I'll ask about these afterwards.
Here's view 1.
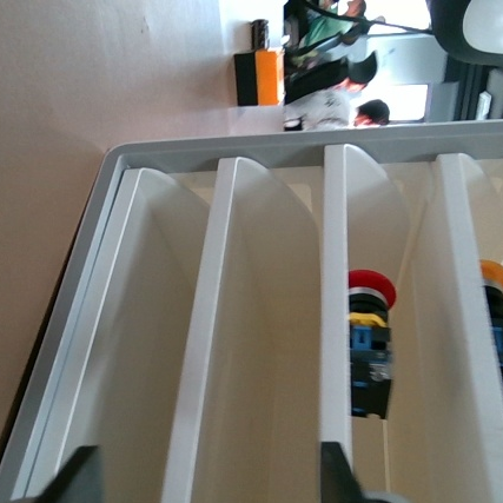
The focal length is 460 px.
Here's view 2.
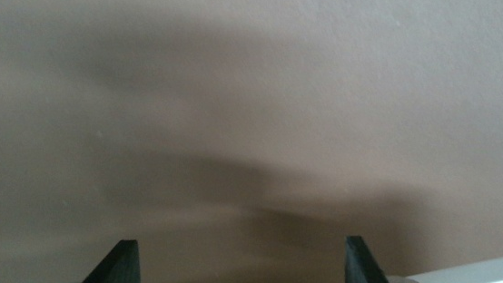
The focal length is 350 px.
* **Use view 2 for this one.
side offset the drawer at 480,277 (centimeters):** right: 9.8
